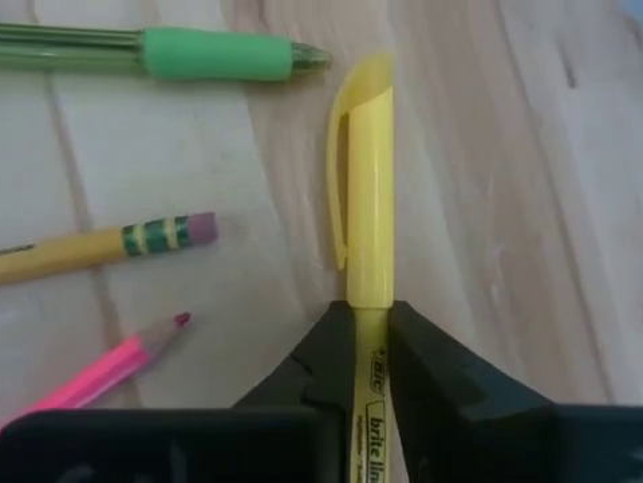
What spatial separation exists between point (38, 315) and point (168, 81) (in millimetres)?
63

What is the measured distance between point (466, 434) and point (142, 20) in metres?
0.113

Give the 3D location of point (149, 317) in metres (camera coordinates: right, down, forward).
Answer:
(-0.041, 0.018, 0.103)

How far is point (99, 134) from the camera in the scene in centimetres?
10.4

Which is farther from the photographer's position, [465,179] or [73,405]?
[465,179]

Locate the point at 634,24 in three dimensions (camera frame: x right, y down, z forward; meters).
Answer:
(0.093, -0.065, 0.129)

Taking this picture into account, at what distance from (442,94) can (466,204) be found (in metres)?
0.031

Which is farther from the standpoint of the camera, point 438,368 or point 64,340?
point 64,340

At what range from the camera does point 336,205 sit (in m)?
0.111

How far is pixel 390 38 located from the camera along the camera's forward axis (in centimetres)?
11.7

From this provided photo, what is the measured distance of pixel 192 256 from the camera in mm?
106

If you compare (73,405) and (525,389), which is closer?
(525,389)

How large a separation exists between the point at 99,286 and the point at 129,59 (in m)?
0.053

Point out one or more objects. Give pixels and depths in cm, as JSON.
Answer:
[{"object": "yellow highlighter", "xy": [366, 188], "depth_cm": 10.3}, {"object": "green pen", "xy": [216, 57], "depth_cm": 10.2}]

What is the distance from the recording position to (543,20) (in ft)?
0.410

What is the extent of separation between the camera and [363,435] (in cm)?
9.7

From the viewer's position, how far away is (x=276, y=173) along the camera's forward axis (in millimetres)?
110

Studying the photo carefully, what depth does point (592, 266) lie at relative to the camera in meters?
0.123
